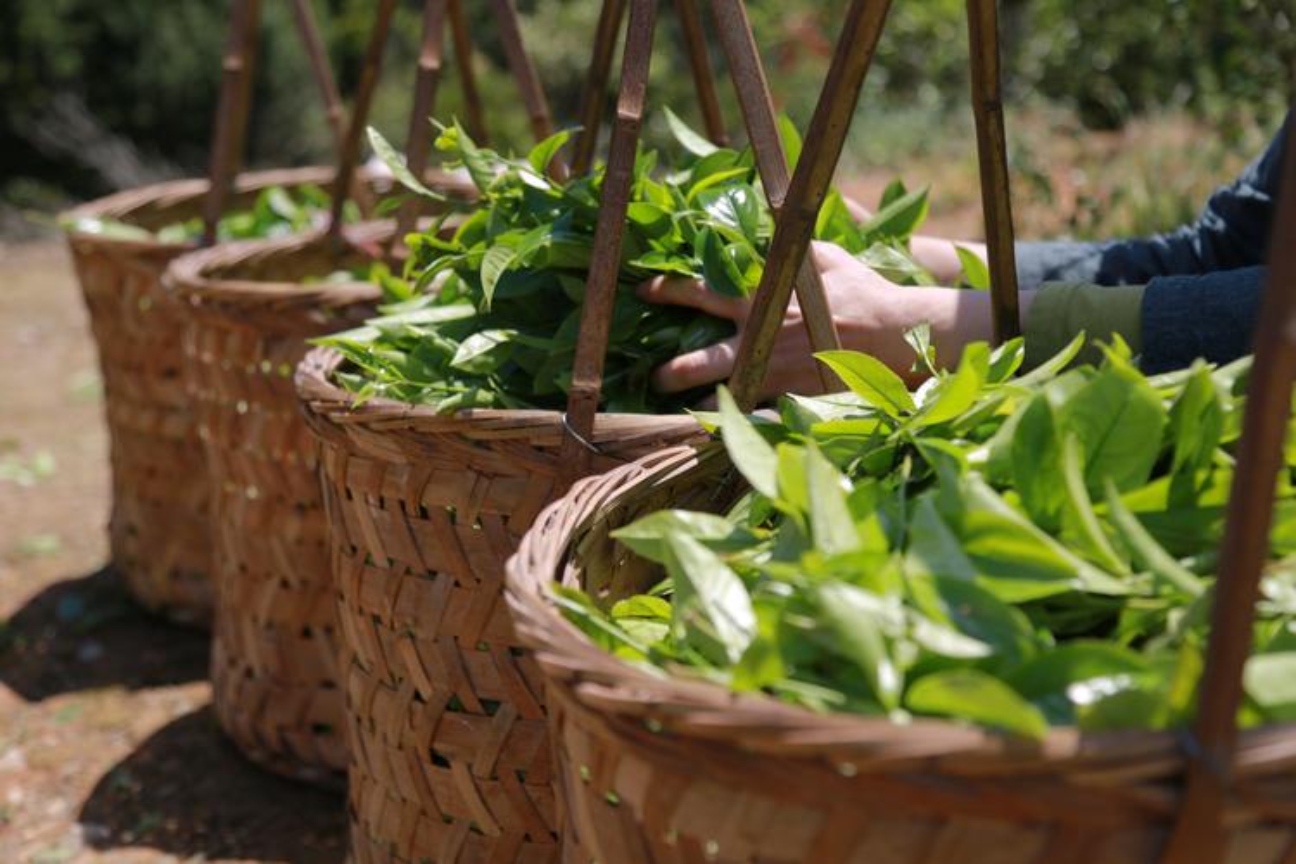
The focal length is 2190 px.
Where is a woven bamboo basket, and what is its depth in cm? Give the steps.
Location: (268, 484)
Endpoints: (258, 241), (279, 769)
Size in pixels = sqrt((279 - 258)^2 + (769 - 241)^2) = 528 px
Real size: about 39.5 cm
Distance = focal length * real size / size in pixels = 2190 * 39.5 / 528 = 163.8 cm
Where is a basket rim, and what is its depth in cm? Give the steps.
Location: (201, 187)
Endpoints: (56, 218), (467, 180)
Size in pixels = sqrt((467 - 56)^2 + (218 - 180)^2) = 413 px
Real size: about 40.4 cm
Distance = focal length * real size / size in pixels = 2190 * 40.4 / 413 = 214.2 cm
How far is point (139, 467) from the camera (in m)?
1.935
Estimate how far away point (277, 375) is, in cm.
158.9
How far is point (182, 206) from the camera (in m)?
2.153
